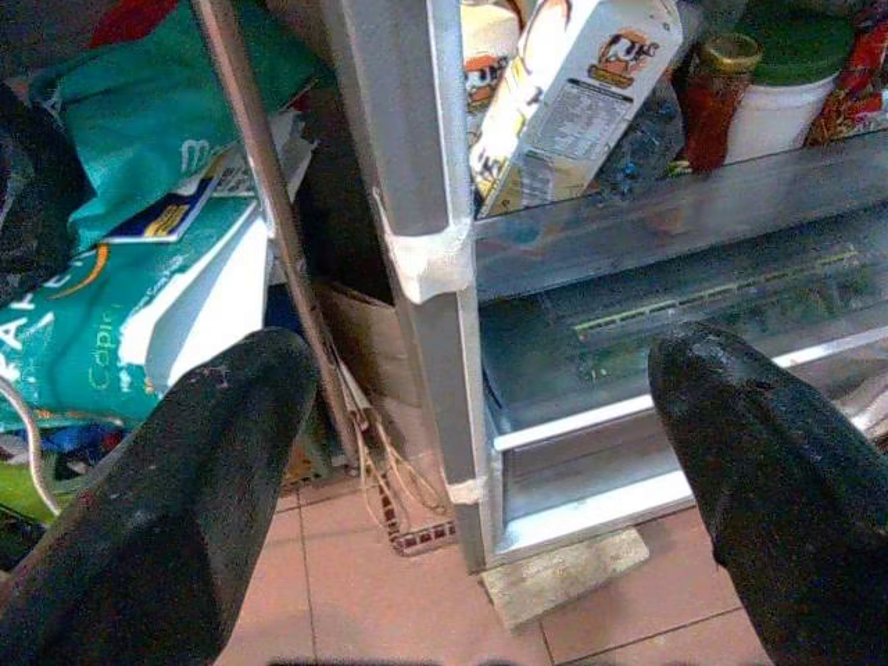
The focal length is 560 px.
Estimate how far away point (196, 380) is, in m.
0.076
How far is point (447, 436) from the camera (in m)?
0.369
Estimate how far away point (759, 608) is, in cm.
6.9
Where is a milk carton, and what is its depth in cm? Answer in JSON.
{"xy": [587, 65], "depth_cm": 33.4}
